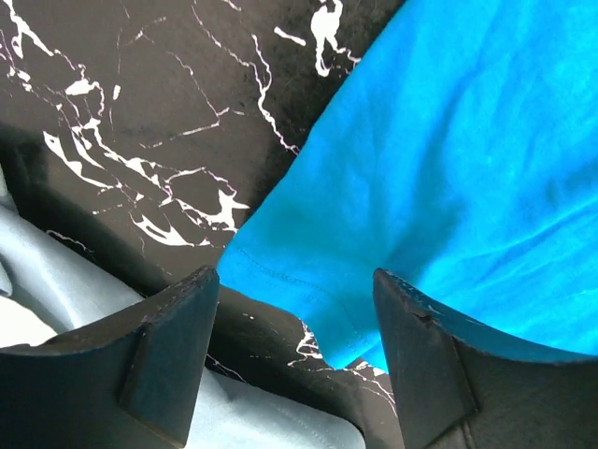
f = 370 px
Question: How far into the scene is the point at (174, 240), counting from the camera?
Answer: 17.7 centimeters.

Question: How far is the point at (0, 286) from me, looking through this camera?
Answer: About 19.7 centimeters.

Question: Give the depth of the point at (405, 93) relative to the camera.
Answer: 12.1 centimeters.

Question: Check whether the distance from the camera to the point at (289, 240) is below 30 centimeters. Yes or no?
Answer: yes

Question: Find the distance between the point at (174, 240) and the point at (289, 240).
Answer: I'd say 6.1 centimeters.

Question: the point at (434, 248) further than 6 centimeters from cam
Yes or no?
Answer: yes

